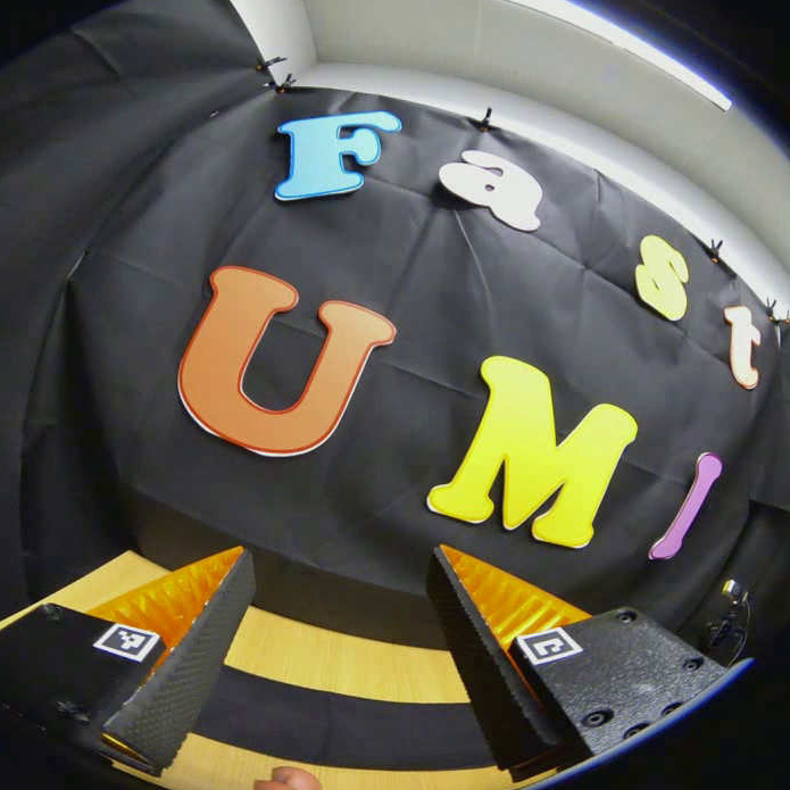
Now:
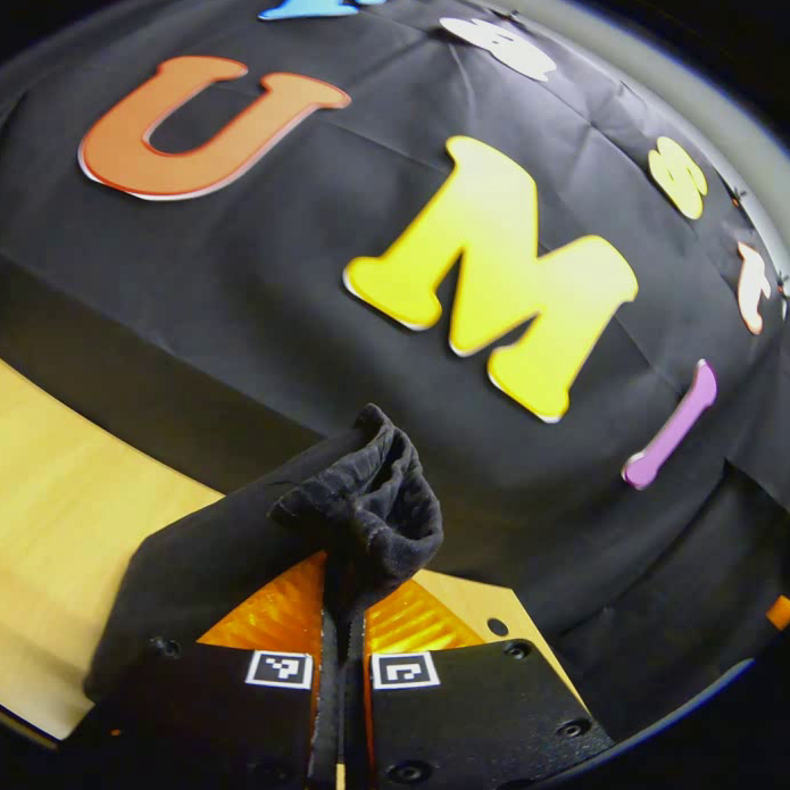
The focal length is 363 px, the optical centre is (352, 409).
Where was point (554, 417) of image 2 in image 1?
[584, 543]
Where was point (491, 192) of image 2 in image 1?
[518, 405]
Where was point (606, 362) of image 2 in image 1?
[619, 492]
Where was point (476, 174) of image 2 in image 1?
[506, 392]
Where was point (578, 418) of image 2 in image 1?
[602, 538]
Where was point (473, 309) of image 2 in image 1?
[516, 498]
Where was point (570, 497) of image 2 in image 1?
[612, 588]
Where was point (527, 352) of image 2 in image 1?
[558, 511]
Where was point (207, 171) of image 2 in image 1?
[308, 428]
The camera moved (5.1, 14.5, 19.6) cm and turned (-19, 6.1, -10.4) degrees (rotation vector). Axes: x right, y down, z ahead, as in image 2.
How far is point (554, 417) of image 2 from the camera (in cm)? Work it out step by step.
In image 1: (584, 543)
Lens distortion: too large to triangulate
Depth ≈ 45.1 cm
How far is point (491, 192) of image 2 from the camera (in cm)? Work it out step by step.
In image 1: (518, 405)
Lens distortion: too large to triangulate
Depth ≈ 32.4 cm
